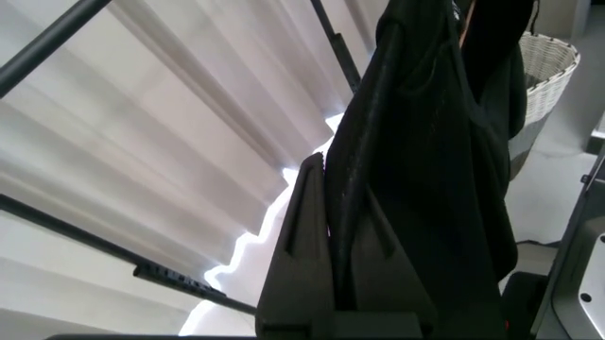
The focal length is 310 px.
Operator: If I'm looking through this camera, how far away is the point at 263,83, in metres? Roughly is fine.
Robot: 1.2 m
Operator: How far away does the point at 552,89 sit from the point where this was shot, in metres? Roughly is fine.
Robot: 0.8 m
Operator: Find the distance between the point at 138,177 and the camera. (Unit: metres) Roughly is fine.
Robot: 1.0 m
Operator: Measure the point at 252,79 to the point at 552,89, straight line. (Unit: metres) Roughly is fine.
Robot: 0.9 m
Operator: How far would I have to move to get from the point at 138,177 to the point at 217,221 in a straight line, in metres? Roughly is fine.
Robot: 0.4 m
